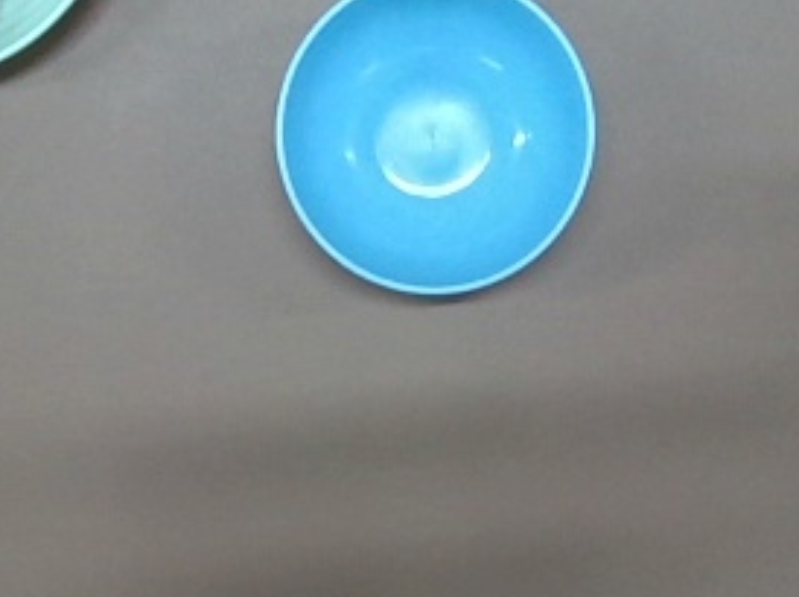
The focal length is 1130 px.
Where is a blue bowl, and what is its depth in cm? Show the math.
Position in the image: (433, 115)
Edge pixels: (321, 245), (548, 18)
Span in pixels = sqrt((548 - 321)^2 + (245 - 18)^2) = 321 px
Physical span ≈ 13.4 cm
Distance = focal length * physical span / span in pixels = 1130 * 13.4 / 321 = 47.2 cm
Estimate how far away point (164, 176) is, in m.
0.527
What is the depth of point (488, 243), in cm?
50.5
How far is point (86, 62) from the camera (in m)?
0.518
